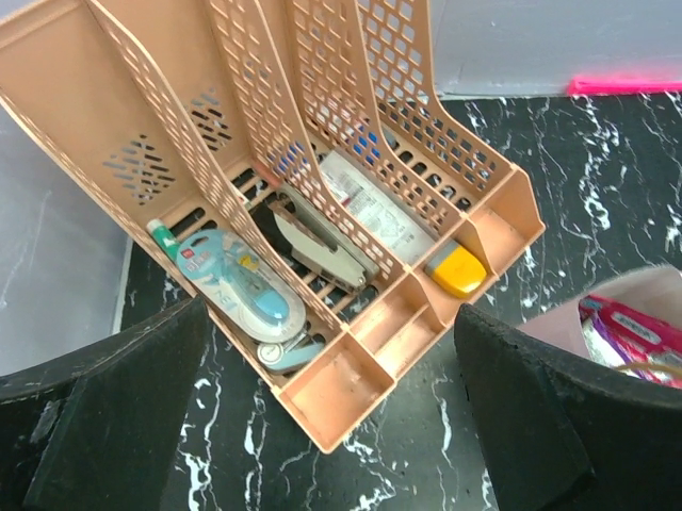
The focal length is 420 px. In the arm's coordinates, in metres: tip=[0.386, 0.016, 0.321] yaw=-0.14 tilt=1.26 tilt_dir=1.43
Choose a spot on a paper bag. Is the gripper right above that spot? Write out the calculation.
Paper bag: pixel (650, 290)
Where the gripper would land: (329, 388)
Offset right in the picture ~ 0.214 m
Offset up in the picture ~ 0.047 m
Picture right, in the arm's axes = (cos(yaw), sin(yaw)) = (cos(-0.14), sin(-0.14)) = (0.990, -0.140)
Picture up, in the arm's axes = (-sin(yaw), cos(yaw)) = (0.140, 0.990)
Move = offset right * picture right + offset up * picture up = 0.214 * (0.990, -0.140) + 0.047 * (0.140, 0.990) = (0.218, 0.017) m
New position = tip + move = (0.386, 0.016) + (0.218, 0.017) = (0.604, 0.033) m
Length of the move = sqrt(0.218**2 + 0.017**2) = 0.219 m
Lined up (within 0.02 m)? 0.219 >= 0.02, so no
